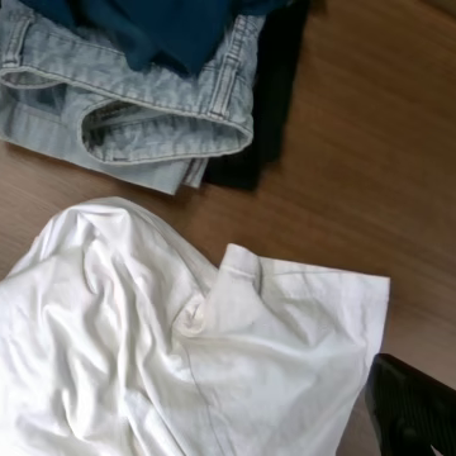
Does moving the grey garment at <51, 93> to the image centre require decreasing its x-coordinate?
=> No
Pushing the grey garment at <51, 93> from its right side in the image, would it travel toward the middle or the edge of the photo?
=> The edge
